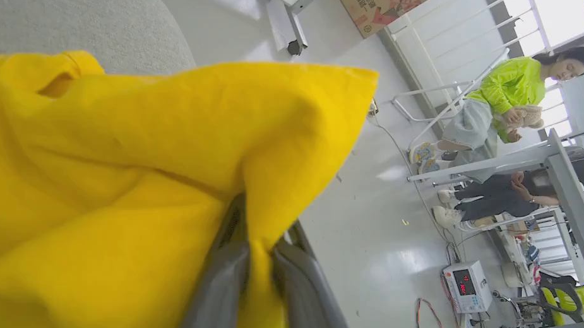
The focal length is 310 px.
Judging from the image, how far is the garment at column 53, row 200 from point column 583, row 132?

roughly 412 cm

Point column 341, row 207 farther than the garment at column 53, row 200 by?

That's about 117 cm.

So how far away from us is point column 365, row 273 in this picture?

Close to 126 cm.

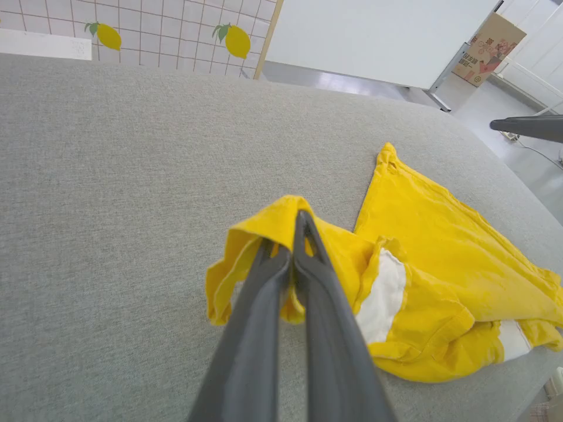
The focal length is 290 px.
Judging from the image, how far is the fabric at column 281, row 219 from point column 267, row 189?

roughly 18 cm

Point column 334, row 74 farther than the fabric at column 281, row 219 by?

That's about 122 cm.

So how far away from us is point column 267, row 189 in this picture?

Close to 27 cm.

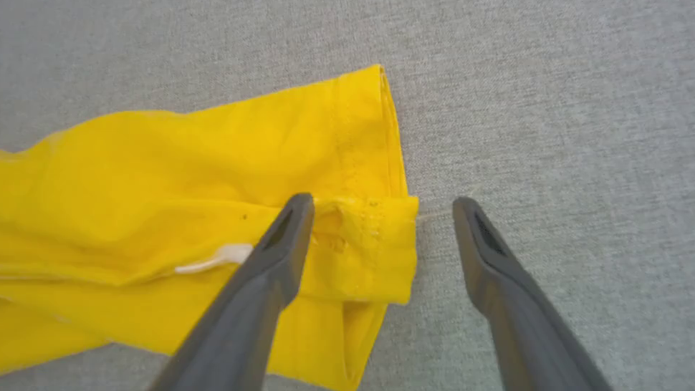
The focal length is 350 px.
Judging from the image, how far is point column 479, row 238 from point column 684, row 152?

roughly 9 cm

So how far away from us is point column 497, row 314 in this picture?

Close to 7 cm.

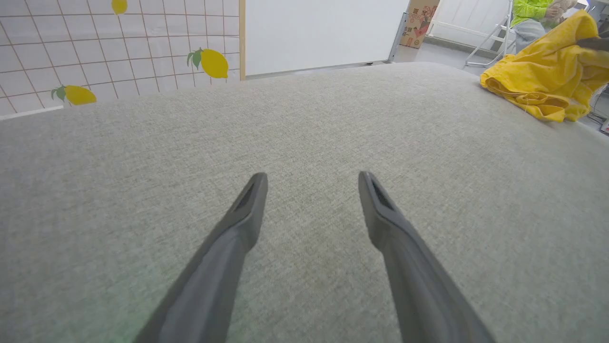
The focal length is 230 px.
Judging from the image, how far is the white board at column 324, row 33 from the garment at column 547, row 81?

roughly 94 cm

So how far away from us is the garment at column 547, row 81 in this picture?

Close to 32 cm.

